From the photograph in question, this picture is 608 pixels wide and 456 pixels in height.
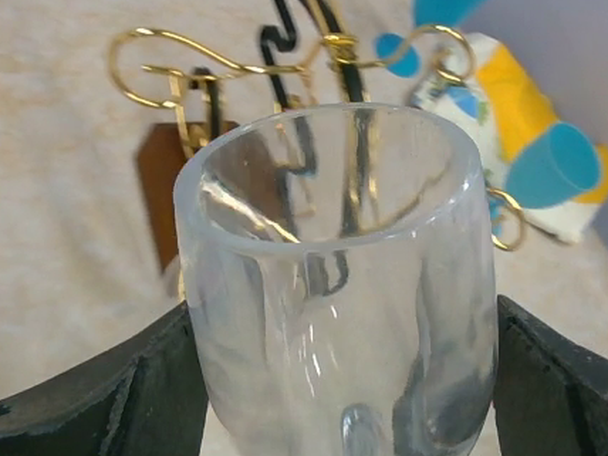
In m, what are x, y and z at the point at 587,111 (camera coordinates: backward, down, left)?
(-0.815, -0.178, -0.433)

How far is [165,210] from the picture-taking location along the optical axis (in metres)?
0.548

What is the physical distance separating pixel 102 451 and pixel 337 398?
1.68 inches

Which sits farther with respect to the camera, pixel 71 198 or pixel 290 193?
pixel 71 198

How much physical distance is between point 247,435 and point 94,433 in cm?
4.4

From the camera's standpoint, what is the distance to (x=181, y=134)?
58.4 cm

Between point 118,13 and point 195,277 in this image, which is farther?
point 118,13

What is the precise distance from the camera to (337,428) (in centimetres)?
10.9

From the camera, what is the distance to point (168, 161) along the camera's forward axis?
569 mm

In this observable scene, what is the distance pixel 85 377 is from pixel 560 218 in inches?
30.01

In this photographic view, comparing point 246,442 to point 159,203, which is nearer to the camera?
point 246,442

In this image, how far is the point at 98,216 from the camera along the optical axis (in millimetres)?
531

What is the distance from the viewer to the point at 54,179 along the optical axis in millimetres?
529

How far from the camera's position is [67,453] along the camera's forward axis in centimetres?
7.3

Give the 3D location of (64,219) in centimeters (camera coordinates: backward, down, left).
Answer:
(-51.9, -0.7, 21.5)

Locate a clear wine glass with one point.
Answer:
(335, 308)

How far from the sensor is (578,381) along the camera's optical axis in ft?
0.276

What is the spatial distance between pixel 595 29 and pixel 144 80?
24.42 inches
